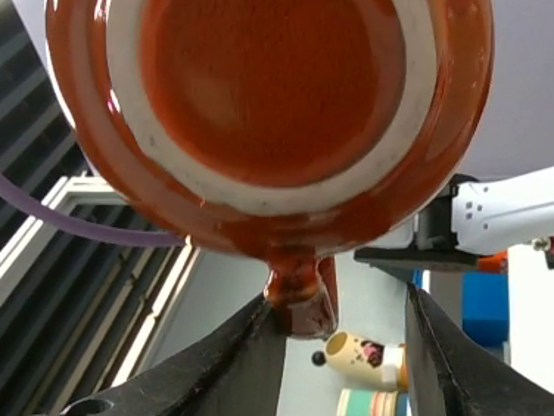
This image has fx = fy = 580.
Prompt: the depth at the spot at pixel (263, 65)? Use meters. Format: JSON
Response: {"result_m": 0.096}

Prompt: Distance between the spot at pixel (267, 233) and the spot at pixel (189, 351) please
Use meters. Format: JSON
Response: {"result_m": 0.024}

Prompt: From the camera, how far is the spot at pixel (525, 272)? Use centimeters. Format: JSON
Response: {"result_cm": 263.4}

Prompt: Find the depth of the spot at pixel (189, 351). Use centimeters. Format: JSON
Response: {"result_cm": 10.0}

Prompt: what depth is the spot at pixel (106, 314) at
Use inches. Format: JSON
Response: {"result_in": 122.0}

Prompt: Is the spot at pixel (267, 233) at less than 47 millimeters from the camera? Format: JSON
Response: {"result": false}

